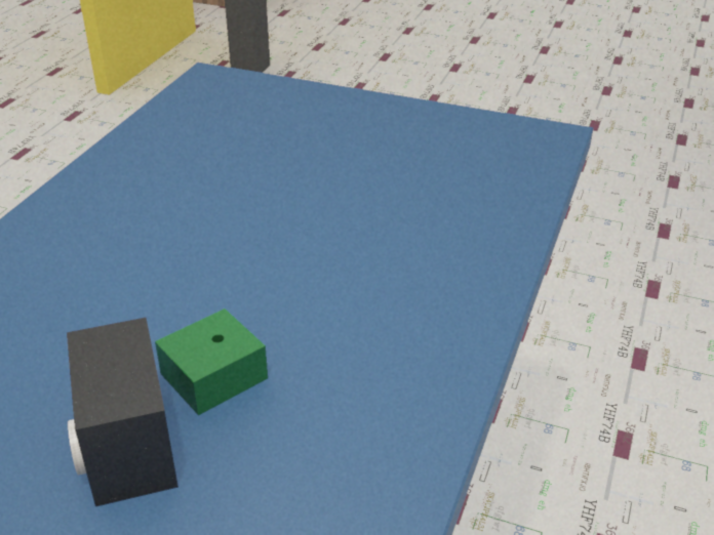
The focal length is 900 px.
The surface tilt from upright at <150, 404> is 90 deg.
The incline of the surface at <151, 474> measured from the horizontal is 90 deg.
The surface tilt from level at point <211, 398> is 90 deg.
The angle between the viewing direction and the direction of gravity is 53 deg.
